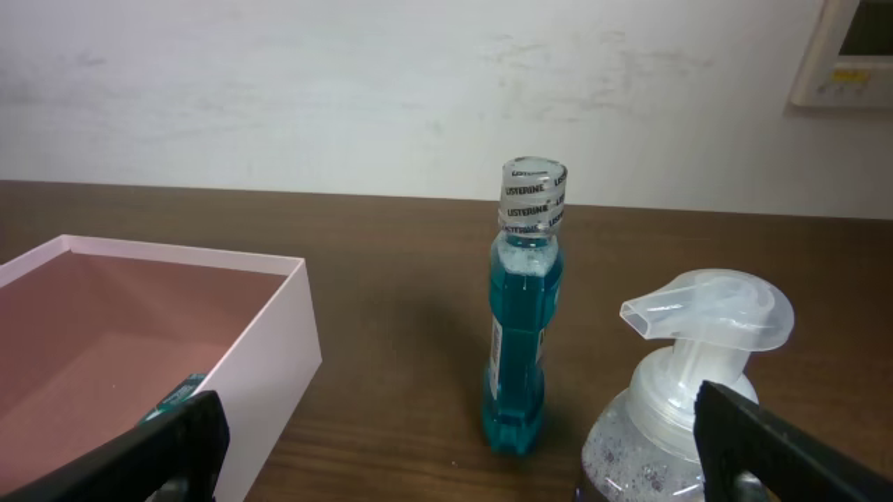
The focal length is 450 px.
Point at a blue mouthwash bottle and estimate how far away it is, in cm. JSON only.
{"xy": [525, 251], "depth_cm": 21.6}
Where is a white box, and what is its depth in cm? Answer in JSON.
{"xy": [265, 368], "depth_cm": 26.3}
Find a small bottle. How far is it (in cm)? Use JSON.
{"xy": [717, 308], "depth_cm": 13.9}
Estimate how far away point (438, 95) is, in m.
0.557
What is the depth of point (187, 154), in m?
0.638
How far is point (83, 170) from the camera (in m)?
0.671
